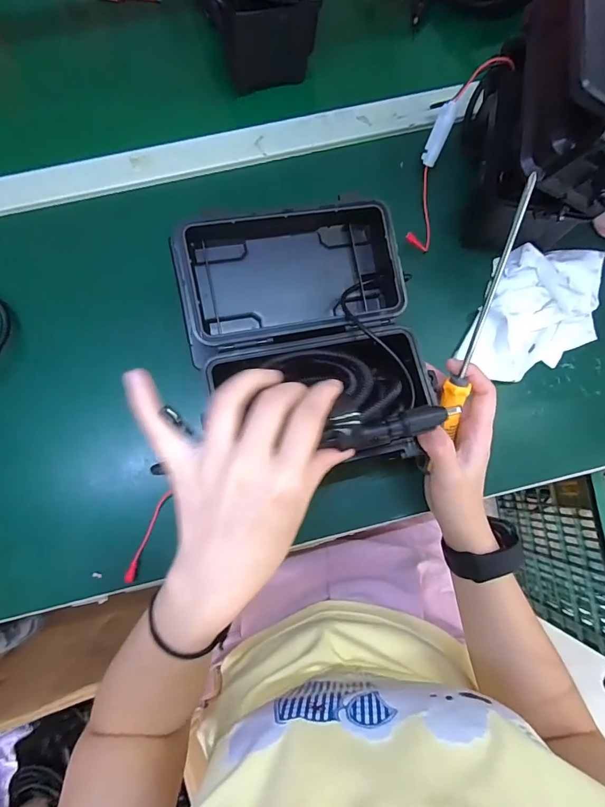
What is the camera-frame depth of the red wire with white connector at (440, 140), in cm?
41.9
